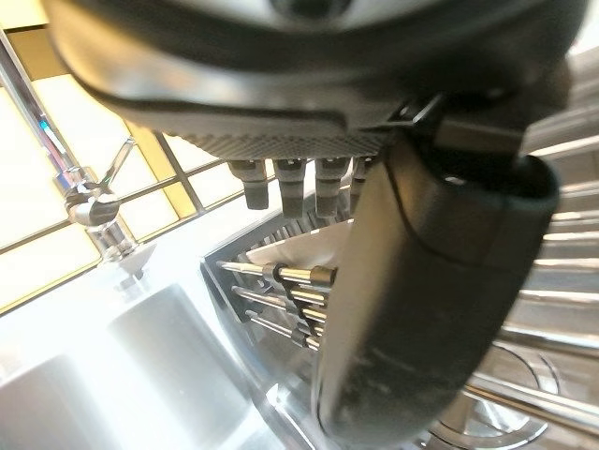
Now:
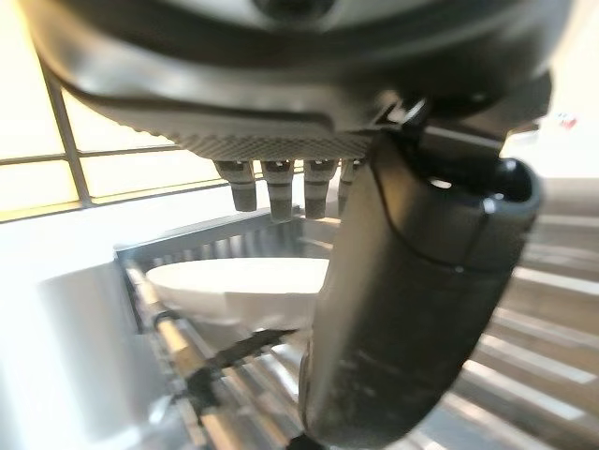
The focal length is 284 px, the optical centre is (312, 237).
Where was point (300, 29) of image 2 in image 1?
on the gripper
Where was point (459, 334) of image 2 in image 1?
on the gripper
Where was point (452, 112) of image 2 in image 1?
on the gripper
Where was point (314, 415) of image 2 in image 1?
on the gripper
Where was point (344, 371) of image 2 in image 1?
on the gripper
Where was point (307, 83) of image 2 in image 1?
on the gripper
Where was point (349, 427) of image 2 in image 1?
on the gripper
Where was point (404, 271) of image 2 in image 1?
on the gripper
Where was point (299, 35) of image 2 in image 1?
on the gripper
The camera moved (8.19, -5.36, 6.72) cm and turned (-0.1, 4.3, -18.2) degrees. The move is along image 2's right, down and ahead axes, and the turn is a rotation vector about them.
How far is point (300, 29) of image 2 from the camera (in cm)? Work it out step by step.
Same point in image 1: it moves with the camera, so can't triangulate
Depth by eye ≈ 4.3 cm
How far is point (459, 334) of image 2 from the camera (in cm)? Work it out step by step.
Same point in image 1: it moves with the camera, so can't triangulate
Depth by eye ≈ 5.6 cm
